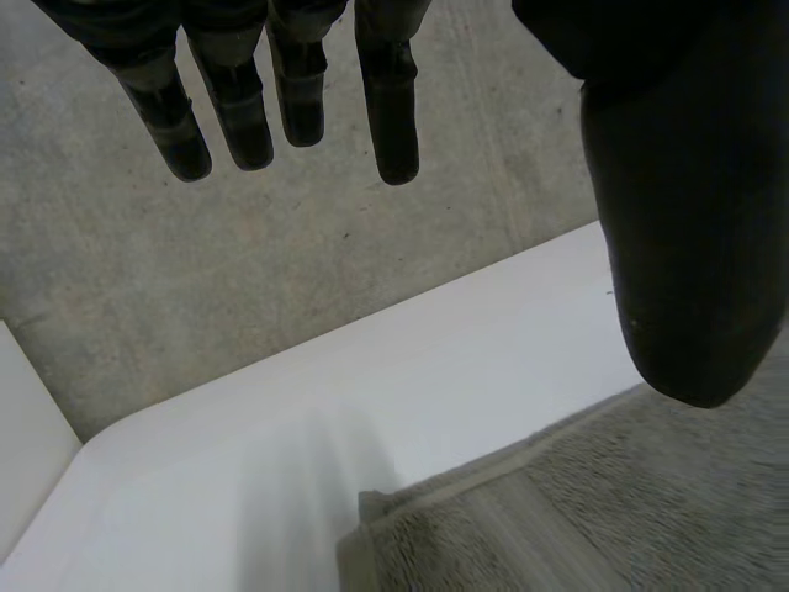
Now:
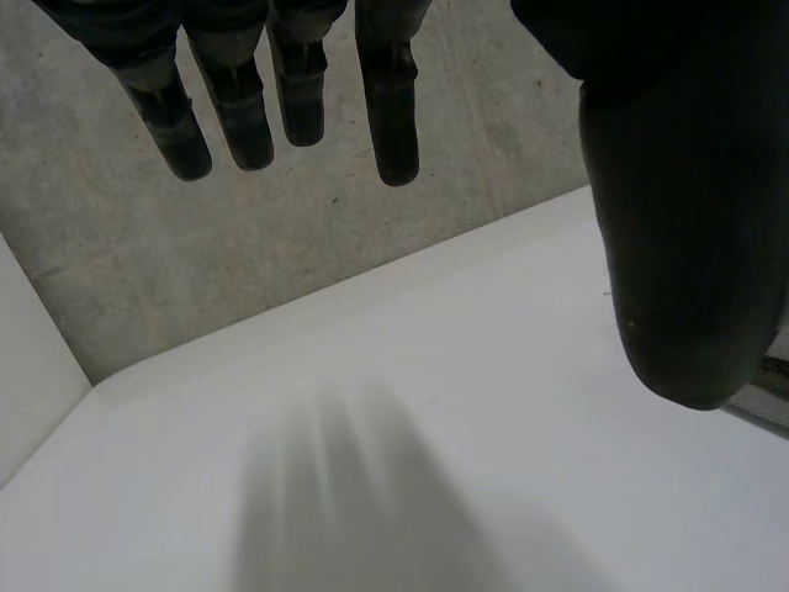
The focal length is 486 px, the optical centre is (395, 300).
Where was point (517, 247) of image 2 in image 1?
[545, 291]
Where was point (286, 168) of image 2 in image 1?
[294, 202]
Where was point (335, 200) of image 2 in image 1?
[346, 236]
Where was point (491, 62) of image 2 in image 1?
[510, 89]
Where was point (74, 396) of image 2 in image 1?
[64, 457]
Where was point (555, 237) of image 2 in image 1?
[586, 281]
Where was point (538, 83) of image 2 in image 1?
[558, 111]
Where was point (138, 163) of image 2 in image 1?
[132, 199]
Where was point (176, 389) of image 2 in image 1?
[181, 459]
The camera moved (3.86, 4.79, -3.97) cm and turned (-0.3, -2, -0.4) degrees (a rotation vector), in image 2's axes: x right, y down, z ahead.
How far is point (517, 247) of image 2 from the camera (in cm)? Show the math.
Same point in image 1: (545, 291)
Lens distortion: small
Without the rotation = (545, 291) rotated by (0.3, 2, 0.4) degrees = (564, 289)
Disparity in x = 564 - 517 = 47 px
Pixels from centre = 564 - 395 = 169 px
Depth = (focal length · move right - pixels from centre · move ahead) / disparity = (486 · 3.86 - 169 · (-3.97)) / 47 = (1875.96 - (-670.93)) / 47 = 2546.89 / 47 = 54.2 cm
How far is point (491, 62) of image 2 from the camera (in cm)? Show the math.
Same point in image 1: (510, 89)
Lens distortion: small
Without the rotation = (510, 89) rotated by (0.3, 2, 0.4) degrees = (530, 85)
Disparity in x = 530 - 491 = 39 px
Pixels from centre = 530 - 395 = 135 px
Depth = (focal length · move right - pixels from centre · move ahead) / disparity = (486 · 3.86 - 135 · (-3.97)) / 39 = (1875.96 - (-535.95)) / 39 = 2411.91 / 39 = 61.8 cm
